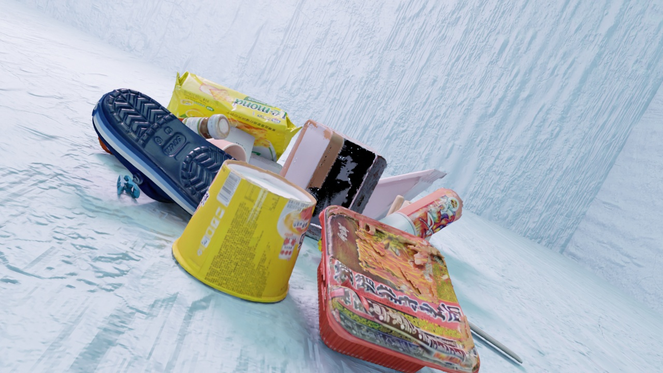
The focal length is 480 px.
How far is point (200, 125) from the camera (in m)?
0.648
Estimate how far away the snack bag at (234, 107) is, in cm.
89.2
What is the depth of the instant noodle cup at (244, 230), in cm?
51.6
